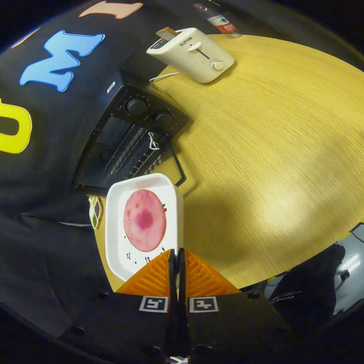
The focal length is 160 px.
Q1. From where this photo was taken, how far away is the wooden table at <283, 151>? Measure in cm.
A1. 21.3 cm

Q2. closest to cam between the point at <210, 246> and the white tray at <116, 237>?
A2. The white tray at <116, 237>

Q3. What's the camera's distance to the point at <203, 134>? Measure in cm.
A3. 34.6 cm

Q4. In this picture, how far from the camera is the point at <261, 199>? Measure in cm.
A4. 22.4 cm

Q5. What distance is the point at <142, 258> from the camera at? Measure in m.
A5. 0.179 m

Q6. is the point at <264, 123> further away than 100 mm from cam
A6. Yes

